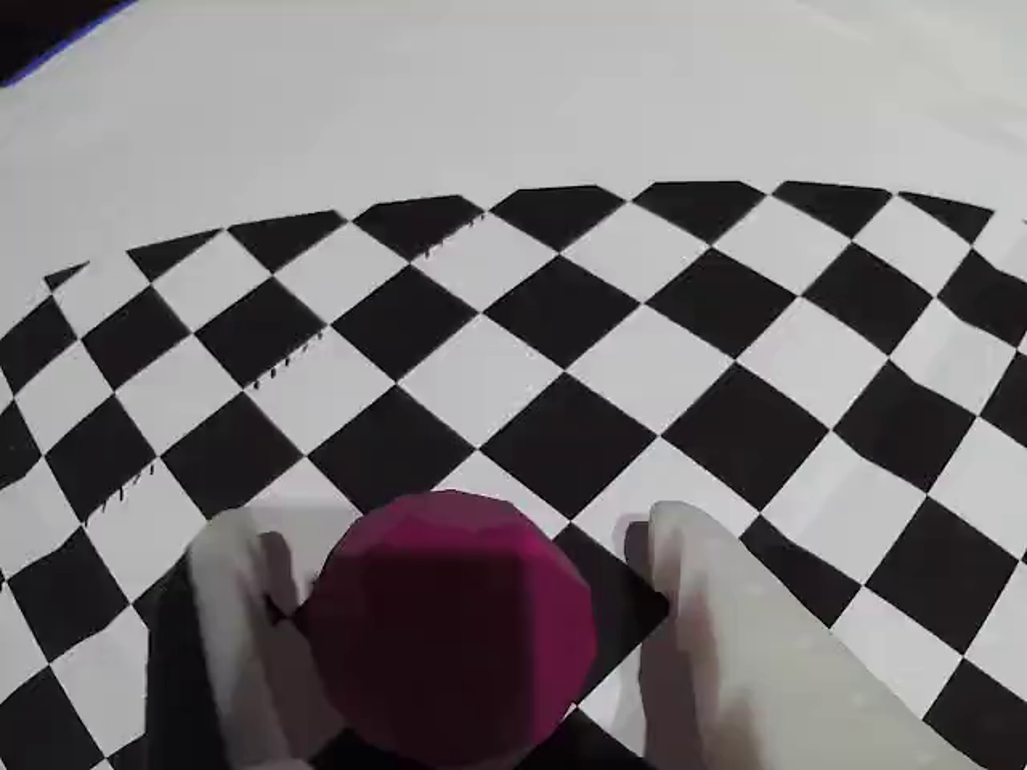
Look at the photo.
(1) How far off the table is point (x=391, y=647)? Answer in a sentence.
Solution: It's 2.6 centimetres up.
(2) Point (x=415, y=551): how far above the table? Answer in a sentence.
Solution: It's 3.2 centimetres up.
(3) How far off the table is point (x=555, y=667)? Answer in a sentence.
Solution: Its height is 2.3 centimetres.
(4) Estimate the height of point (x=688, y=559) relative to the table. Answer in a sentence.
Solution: It's 1.8 centimetres up.
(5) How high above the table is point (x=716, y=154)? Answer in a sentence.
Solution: Its height is 0.0 centimetres.
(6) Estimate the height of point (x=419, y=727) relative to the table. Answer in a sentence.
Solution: Its height is 2.1 centimetres.
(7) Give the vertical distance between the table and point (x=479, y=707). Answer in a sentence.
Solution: It's 2.2 centimetres up.
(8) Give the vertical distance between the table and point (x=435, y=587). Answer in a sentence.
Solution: It's 2.9 centimetres up.
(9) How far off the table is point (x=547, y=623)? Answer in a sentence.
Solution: Its height is 2.5 centimetres.
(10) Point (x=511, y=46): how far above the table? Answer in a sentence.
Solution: It's 0.0 centimetres up.
